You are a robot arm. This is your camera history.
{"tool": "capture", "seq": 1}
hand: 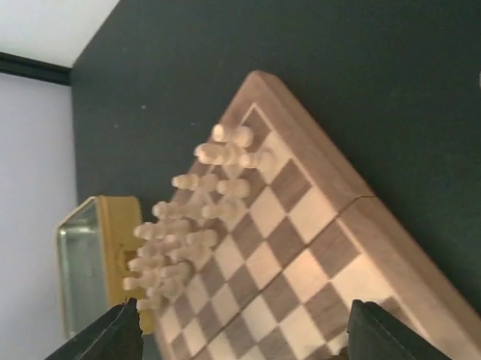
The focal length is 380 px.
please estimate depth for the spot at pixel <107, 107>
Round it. 60 centimetres
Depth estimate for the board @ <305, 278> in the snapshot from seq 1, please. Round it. 26 centimetres
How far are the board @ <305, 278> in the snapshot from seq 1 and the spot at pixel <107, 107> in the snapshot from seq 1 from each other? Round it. 46 centimetres
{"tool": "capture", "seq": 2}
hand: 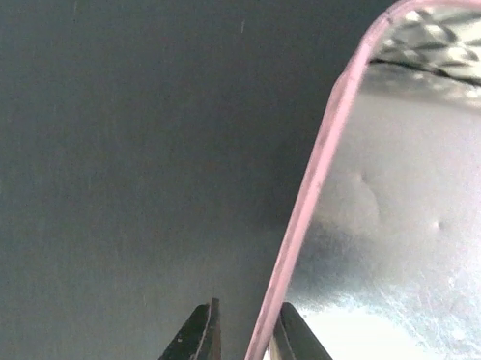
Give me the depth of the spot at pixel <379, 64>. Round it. 11 centimetres
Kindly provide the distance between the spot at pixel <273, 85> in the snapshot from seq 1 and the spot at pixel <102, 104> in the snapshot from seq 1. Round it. 40 centimetres
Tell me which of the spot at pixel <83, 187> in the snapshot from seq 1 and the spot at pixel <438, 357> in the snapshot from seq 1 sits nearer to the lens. The spot at pixel <438, 357> in the snapshot from seq 1
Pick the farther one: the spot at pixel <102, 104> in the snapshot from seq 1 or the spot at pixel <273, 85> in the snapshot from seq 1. The spot at pixel <102, 104> in the snapshot from seq 1
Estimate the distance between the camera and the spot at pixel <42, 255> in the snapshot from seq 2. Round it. 13 centimetres
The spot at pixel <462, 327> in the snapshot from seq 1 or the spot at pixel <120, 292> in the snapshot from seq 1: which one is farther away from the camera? The spot at pixel <120, 292> in the snapshot from seq 1
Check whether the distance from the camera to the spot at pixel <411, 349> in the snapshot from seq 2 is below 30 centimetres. Yes
